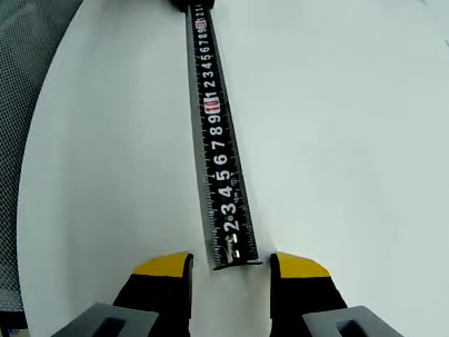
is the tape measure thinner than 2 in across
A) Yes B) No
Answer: A) Yes
